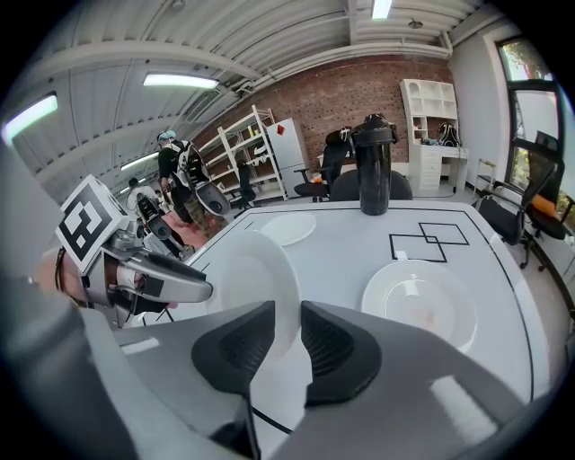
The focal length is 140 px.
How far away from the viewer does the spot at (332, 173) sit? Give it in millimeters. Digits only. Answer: 1616
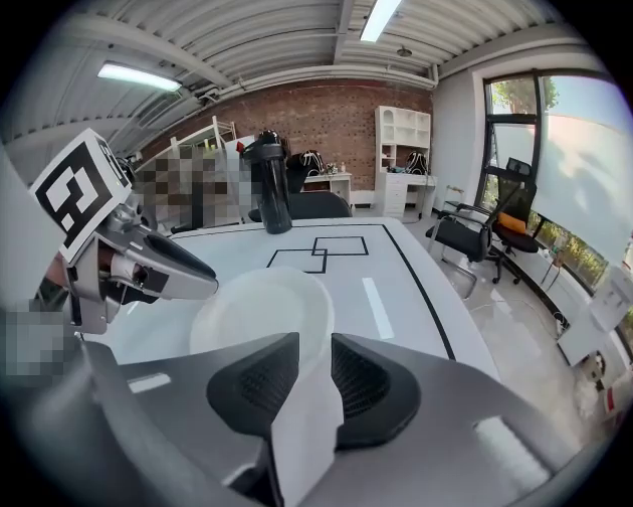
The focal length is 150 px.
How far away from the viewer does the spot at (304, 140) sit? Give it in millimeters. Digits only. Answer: 2420
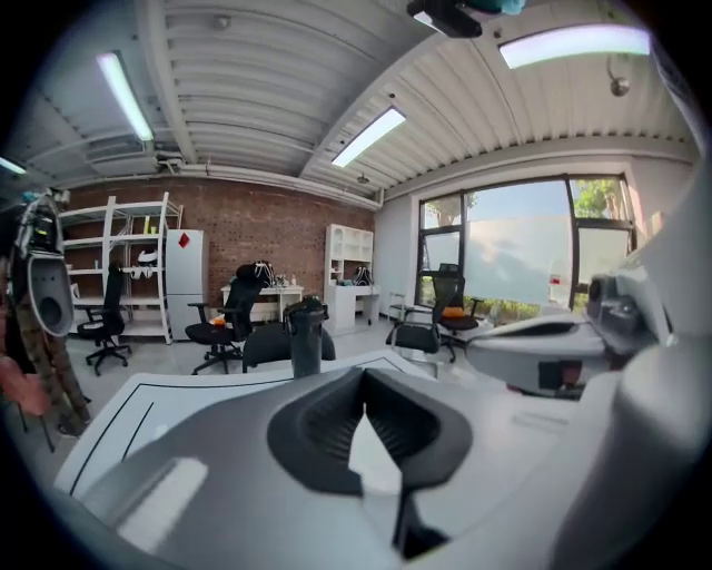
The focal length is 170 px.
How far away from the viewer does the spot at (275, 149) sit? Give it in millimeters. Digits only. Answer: 1979
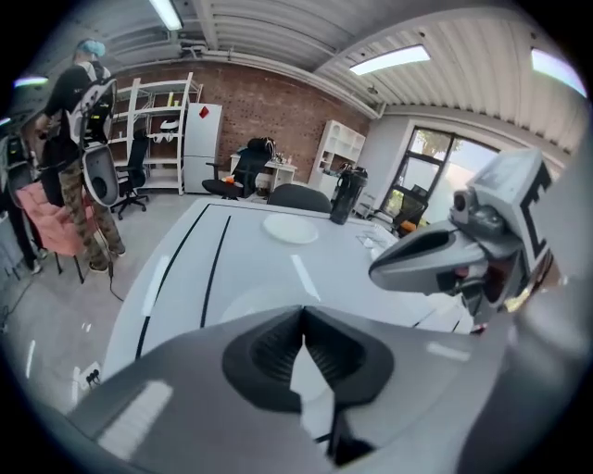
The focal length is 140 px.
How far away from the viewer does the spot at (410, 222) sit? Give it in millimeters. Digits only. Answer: 2036
